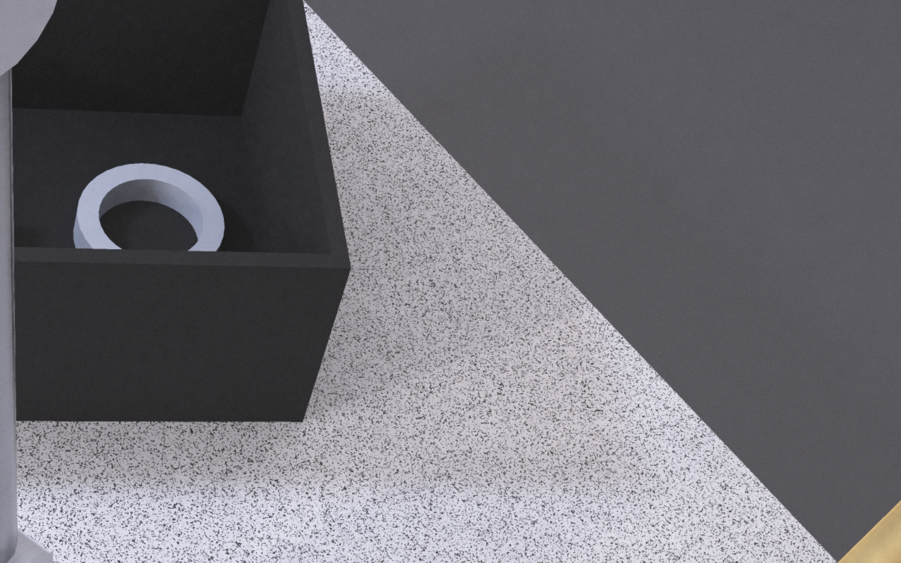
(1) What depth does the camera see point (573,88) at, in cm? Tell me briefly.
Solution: 303cm, roughly.
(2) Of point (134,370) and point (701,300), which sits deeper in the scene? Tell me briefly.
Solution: That's point (701,300).
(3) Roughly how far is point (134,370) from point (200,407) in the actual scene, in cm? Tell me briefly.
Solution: I get 7cm.
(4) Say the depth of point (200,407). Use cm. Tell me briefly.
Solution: Point (200,407) sits about 171cm away.
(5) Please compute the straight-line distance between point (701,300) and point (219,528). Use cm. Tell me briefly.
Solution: roughly 127cm
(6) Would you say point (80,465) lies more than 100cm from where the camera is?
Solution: yes
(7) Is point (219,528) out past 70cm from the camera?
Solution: yes
